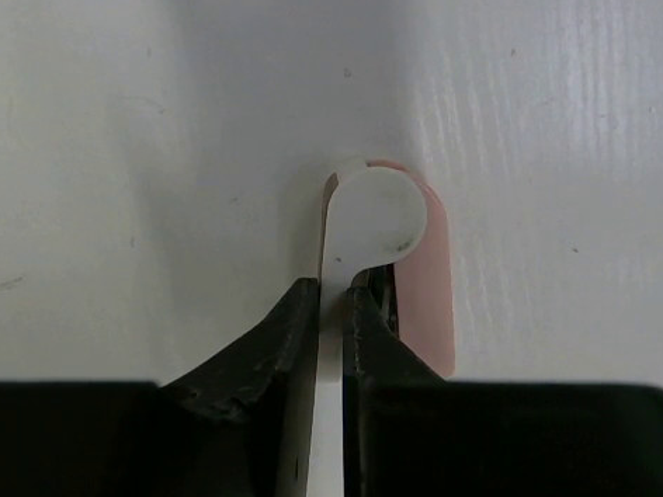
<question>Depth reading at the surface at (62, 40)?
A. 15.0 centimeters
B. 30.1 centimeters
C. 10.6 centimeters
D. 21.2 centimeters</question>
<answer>A. 15.0 centimeters</answer>
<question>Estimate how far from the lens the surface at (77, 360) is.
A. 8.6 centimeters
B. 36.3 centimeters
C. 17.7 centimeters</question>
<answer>C. 17.7 centimeters</answer>
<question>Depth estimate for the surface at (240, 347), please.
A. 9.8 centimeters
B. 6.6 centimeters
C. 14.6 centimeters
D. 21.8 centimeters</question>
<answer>A. 9.8 centimeters</answer>
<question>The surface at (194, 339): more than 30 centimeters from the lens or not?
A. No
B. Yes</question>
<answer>A. No</answer>
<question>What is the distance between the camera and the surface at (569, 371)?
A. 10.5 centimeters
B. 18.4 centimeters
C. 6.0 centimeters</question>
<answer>B. 18.4 centimeters</answer>
